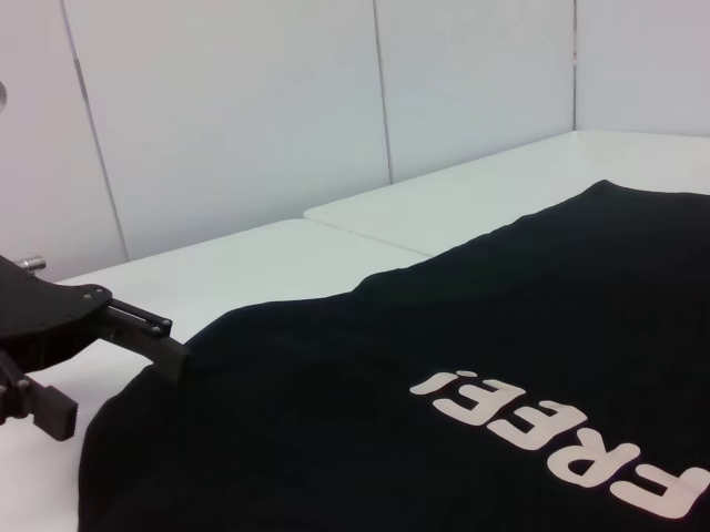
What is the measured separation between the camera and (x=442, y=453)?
1.215 feet

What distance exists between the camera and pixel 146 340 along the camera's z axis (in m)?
0.44

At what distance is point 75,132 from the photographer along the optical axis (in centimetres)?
81.3

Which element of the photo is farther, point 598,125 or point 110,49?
point 598,125

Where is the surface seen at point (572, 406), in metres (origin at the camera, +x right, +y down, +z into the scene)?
(0.125, 0.082, 0.401)

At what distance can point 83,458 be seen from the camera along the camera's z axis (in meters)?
0.41

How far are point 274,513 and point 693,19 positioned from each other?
3.187ft

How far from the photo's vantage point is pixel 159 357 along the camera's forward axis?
44.6 centimetres

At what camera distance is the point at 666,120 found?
107.2 centimetres

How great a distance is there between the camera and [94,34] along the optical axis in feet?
2.62

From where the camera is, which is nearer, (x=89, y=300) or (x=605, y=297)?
(x=89, y=300)

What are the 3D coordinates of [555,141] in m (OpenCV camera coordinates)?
(0.334, -0.219, 1.169)

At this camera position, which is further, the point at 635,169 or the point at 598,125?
the point at 598,125

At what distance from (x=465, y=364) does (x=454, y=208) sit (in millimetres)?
411

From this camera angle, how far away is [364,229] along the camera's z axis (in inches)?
32.01

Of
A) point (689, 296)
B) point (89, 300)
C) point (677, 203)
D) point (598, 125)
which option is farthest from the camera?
point (598, 125)

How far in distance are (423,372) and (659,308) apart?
0.20 meters

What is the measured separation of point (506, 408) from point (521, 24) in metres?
0.86

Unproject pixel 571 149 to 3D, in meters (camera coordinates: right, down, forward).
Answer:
(0.341, -0.193, 1.098)

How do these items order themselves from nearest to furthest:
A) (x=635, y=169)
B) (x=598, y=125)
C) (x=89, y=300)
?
(x=89, y=300), (x=635, y=169), (x=598, y=125)

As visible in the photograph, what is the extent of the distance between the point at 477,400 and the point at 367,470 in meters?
0.09

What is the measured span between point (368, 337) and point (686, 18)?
79.8 centimetres

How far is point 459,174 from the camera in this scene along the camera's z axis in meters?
1.03
